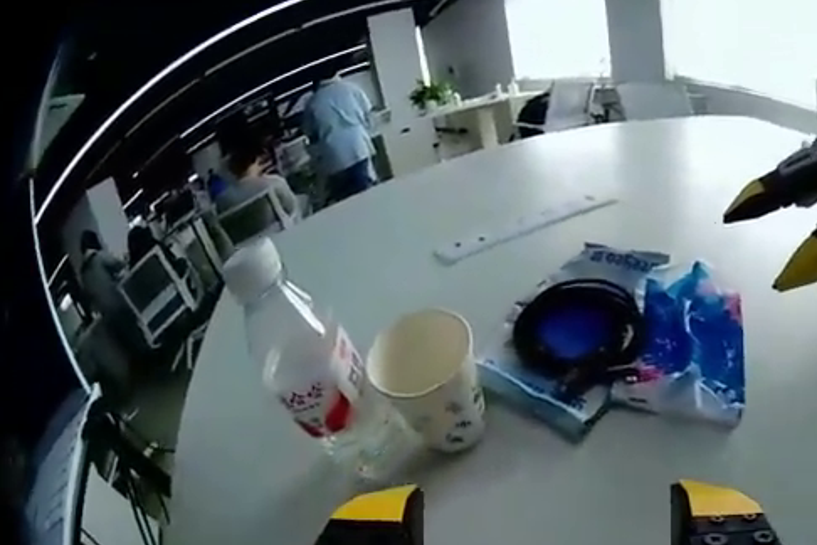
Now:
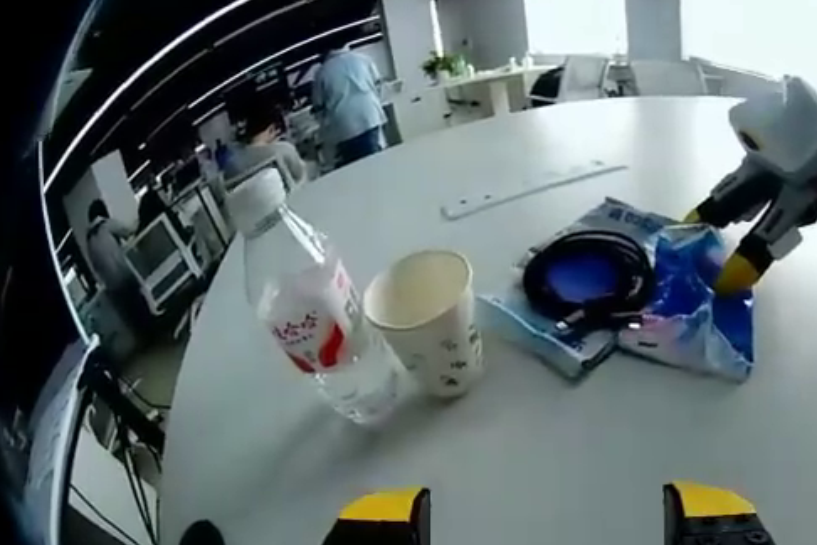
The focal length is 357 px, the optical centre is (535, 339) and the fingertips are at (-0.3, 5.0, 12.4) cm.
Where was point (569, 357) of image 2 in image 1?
[570, 417]
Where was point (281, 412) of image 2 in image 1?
[288, 465]
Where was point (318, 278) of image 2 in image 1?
[321, 348]
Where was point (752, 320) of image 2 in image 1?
[744, 362]
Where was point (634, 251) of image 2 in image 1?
[623, 298]
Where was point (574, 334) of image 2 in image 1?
[570, 392]
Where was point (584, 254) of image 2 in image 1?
[574, 305]
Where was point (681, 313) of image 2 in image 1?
[672, 364]
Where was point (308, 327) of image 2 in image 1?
[314, 396]
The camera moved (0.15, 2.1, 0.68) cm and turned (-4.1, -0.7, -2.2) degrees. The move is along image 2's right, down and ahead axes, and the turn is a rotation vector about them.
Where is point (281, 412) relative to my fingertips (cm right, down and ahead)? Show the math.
Same point in image 1: (288, 465)
Lens distortion: too large to triangulate
Estimated depth ≈ 24.1 cm
Right of the camera ≈ -21.6 cm
Down from the camera ≈ 6.3 cm
Offset = (right, down, depth) − fingertips = (-21.6, 6.3, 24.1) − (-0.3, 5.0, 12.4) = (-21.3, 1.3, 11.7) cm
Would closing now pinch that exact spot? no
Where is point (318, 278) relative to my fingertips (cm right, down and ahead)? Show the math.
Same point in image 1: (321, 348)
Lens distortion: too large to triangulate
Estimated depth ≈ 15.6 cm
Right of the camera ≈ -11.1 cm
Down from the camera ≈ -3.1 cm
Offset = (right, down, depth) − fingertips = (-11.1, -3.1, 15.6) − (-0.3, 5.0, 12.4) = (-10.8, -8.1, 3.2) cm
Would closing now pinch that exact spot? no
